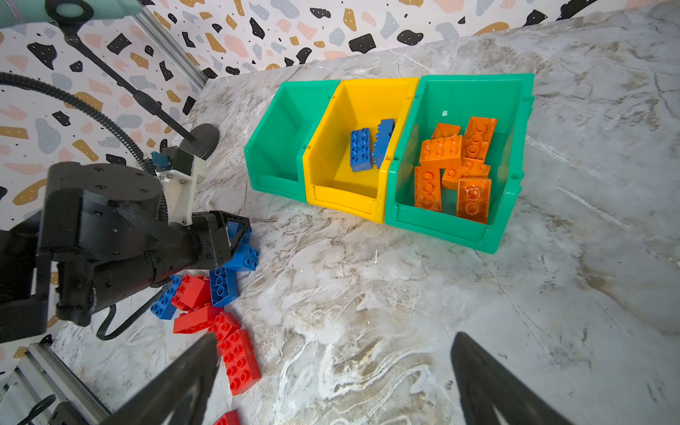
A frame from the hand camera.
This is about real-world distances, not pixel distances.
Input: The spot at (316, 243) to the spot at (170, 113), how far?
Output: About 649 millimetres
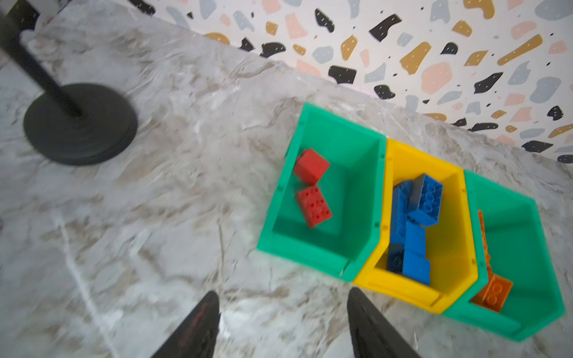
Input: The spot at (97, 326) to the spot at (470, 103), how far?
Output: About 689 millimetres
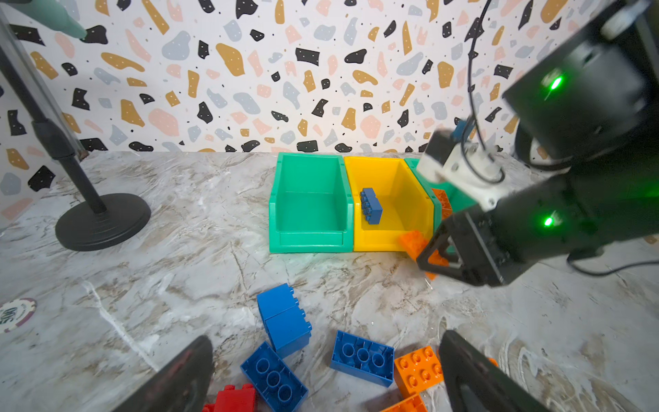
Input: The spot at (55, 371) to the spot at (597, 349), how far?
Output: About 606 millimetres
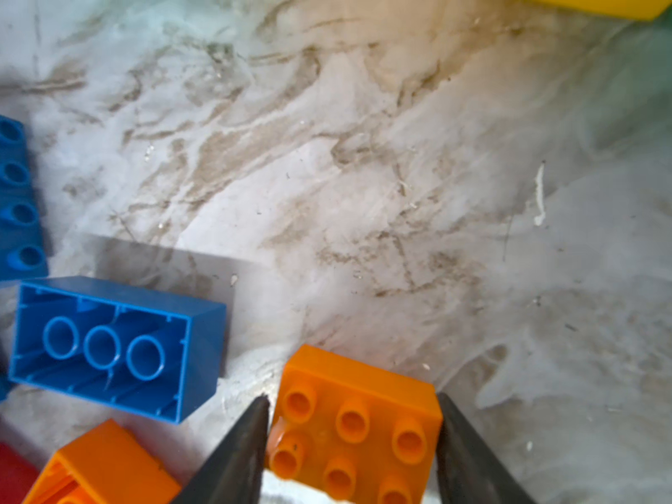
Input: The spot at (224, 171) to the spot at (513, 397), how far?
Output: About 127 millimetres
